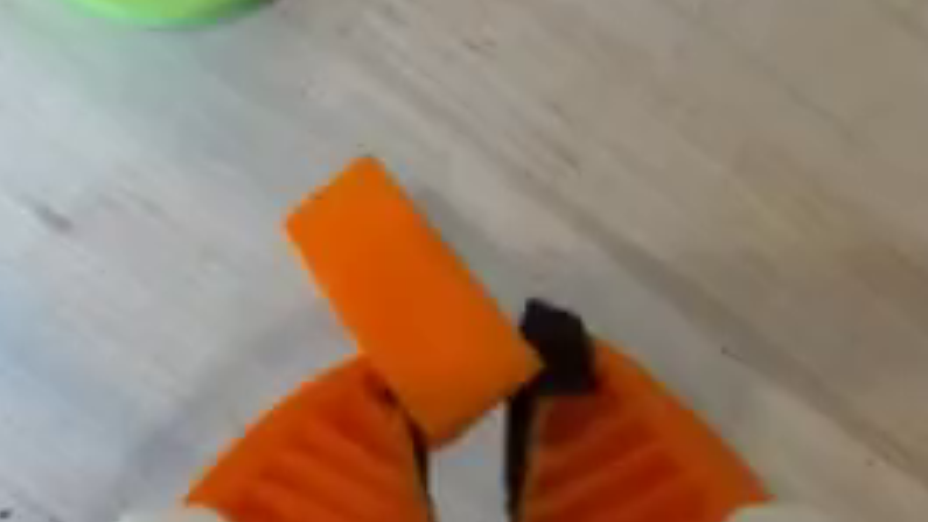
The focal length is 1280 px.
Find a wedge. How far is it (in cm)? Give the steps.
Pixel: (411, 310)
Edges: (355, 340), (458, 255)
Span in the image = √((458 − 355)² + (340 − 255)²) = 134 px
Physical span ≈ 2.0 cm
Distance from the camera = focal length × physical span / span in the image = 1280 × 2.0 / 134 = 19.1 cm
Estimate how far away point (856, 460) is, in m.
0.346
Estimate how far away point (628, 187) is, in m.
0.342
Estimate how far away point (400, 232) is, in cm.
19.5
